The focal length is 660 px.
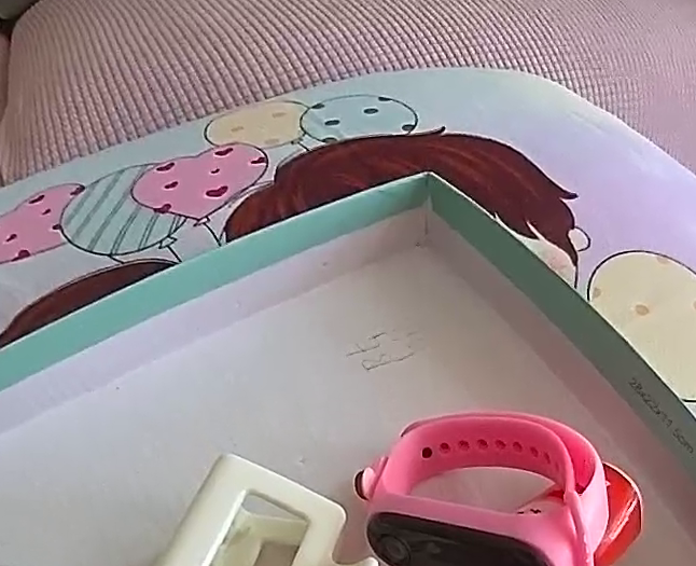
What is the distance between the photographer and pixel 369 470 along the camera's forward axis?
155mm

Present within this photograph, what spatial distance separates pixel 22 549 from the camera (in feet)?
0.532

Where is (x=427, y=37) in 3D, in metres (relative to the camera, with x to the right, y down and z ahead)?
(0.064, -0.186, 0.473)

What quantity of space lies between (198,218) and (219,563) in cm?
17.1

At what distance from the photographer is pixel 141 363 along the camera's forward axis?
211 mm

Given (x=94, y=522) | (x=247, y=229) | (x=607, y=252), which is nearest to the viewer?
(x=94, y=522)

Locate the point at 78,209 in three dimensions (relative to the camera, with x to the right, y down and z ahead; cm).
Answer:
(-12.3, -3.9, 29.3)

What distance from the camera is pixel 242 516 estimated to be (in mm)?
140

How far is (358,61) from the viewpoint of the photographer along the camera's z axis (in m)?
0.452

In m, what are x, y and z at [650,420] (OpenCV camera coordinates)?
(0.086, 0.033, 0.172)

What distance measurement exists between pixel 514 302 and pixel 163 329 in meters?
0.115

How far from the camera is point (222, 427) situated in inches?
7.55

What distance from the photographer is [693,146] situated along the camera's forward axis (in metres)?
0.585

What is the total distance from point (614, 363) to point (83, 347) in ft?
0.529

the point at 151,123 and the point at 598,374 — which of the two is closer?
the point at 598,374

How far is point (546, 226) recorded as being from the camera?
0.256 metres

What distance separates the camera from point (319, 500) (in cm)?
14.6

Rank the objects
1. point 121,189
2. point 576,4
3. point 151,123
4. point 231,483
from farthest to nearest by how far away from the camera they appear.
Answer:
point 576,4, point 151,123, point 121,189, point 231,483

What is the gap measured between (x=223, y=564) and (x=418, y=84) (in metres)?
0.303

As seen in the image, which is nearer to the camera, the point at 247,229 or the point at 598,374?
the point at 598,374

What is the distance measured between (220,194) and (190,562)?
0.609ft

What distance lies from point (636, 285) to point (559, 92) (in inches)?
7.47

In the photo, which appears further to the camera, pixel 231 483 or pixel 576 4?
pixel 576 4
